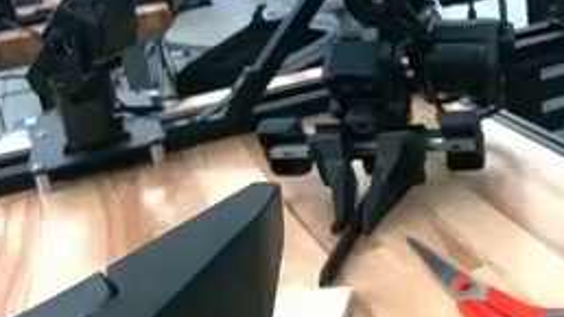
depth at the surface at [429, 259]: 46.9cm
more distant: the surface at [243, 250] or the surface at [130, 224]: The surface at [130, 224]
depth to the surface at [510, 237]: 47.6cm
